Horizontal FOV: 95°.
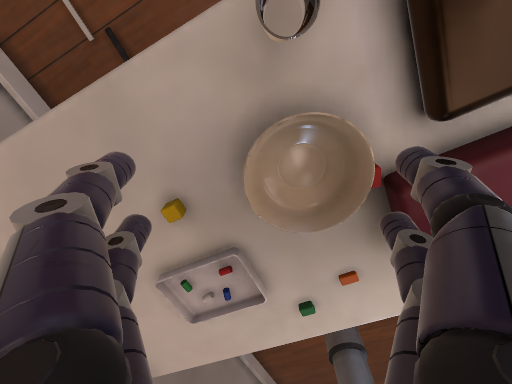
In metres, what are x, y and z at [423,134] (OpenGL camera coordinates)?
(0.209, 0.072, -0.292)

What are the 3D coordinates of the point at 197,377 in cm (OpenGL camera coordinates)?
(-31.0, -98.3, -124.0)

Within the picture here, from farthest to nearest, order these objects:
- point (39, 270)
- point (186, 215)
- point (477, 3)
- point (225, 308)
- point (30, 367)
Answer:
point (225, 308) → point (186, 215) → point (477, 3) → point (39, 270) → point (30, 367)

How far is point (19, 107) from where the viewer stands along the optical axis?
929 millimetres

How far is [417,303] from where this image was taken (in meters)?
0.125

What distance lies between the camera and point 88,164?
15.7cm

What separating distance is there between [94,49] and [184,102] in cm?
98.2

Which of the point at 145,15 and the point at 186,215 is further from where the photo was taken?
the point at 145,15

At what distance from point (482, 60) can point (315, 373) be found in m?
2.401

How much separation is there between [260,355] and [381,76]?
214.5cm

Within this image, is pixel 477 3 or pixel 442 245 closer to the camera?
pixel 442 245

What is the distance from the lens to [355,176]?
0.289 meters

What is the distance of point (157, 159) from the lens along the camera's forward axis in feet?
1.037

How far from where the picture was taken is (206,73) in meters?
0.268

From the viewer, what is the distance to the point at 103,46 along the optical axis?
934 millimetres

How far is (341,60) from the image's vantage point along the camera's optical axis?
258 millimetres

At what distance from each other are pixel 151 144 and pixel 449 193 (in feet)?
1.010

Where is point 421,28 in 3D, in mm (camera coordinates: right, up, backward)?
(157, 155, -222)

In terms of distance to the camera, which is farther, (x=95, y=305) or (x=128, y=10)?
(x=128, y=10)

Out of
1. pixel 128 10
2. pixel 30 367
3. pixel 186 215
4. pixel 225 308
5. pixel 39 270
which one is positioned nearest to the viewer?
pixel 30 367

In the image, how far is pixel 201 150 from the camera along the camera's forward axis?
1.013 feet

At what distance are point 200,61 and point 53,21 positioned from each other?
3.570ft

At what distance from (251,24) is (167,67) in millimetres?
104
